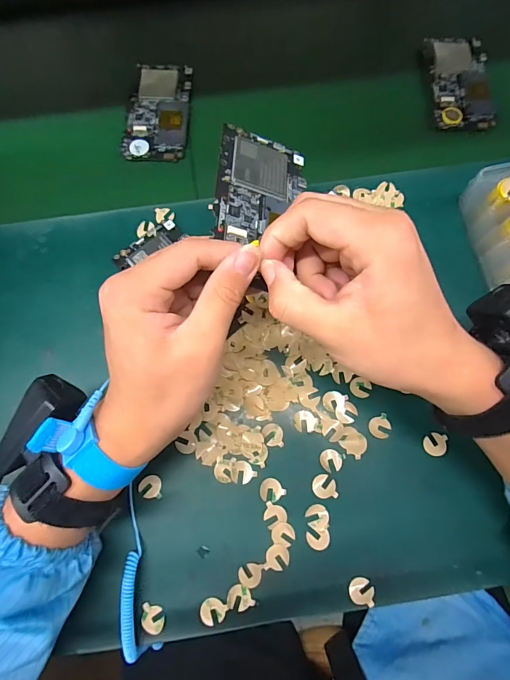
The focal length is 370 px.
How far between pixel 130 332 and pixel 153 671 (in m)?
0.412

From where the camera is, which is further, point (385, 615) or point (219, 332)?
point (385, 615)

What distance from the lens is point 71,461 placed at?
21.4 cm

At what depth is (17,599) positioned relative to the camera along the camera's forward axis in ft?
0.668

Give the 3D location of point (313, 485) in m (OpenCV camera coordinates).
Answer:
(0.045, 0.114, 0.290)

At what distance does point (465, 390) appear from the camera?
20.2 cm

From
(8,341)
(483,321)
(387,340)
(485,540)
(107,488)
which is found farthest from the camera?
(8,341)

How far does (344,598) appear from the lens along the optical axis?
269mm

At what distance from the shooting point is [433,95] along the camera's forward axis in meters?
0.385

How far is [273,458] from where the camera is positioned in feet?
0.969

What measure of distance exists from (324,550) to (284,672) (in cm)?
29.5

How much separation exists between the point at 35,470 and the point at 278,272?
18.1 cm

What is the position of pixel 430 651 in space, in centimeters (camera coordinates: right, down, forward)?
(19.2, 34.1, 40.4)

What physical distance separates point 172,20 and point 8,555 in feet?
2.467

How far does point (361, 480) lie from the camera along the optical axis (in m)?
0.291

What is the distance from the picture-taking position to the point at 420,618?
0.426m

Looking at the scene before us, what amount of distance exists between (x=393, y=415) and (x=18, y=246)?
363 millimetres

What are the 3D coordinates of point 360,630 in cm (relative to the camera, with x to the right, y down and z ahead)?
(12.4, 34.0, 43.3)

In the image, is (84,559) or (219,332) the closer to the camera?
(219,332)

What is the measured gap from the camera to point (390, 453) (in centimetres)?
29.6

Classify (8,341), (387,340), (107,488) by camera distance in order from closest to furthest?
(387,340)
(107,488)
(8,341)

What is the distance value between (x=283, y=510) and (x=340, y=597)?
71mm
